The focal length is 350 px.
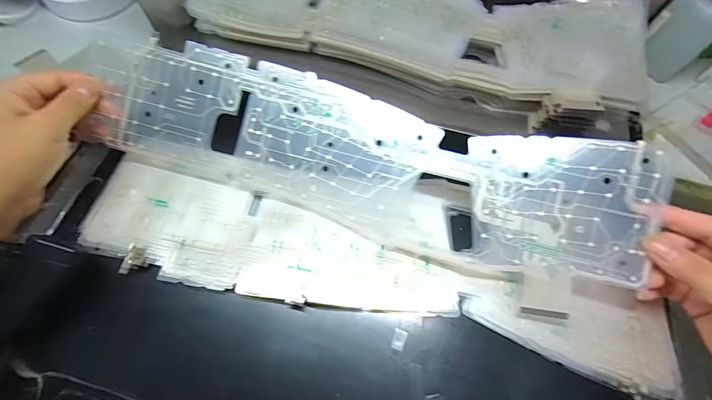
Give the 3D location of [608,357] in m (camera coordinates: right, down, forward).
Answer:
(0.182, 0.114, 0.255)

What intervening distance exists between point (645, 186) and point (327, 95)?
240mm

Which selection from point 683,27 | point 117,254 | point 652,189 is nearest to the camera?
point 652,189

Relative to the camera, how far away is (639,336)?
26.0 centimetres

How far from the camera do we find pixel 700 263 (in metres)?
0.223

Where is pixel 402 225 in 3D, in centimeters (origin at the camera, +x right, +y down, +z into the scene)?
(3.9, 2.2, 29.5)

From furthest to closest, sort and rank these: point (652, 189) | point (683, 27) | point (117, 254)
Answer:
1. point (683, 27)
2. point (117, 254)
3. point (652, 189)

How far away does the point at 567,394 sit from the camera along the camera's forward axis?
25.7 centimetres

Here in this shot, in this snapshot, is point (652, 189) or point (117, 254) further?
point (117, 254)

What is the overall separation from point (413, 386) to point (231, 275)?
155 mm

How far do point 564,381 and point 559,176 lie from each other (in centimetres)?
15.0

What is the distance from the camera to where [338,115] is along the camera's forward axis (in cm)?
28.8

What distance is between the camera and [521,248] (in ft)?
0.856

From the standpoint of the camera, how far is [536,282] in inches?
10.14

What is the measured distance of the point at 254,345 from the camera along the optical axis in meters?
0.261

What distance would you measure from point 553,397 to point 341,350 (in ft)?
0.514

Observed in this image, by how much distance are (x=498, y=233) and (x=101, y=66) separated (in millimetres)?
340

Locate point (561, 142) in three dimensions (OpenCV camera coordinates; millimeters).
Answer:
(152, -43, 261)

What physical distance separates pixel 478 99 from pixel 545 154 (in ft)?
0.388

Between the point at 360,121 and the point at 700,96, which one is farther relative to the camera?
the point at 700,96

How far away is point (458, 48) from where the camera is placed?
1.166ft

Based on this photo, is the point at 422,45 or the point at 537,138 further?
the point at 422,45

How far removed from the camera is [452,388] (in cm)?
25.4
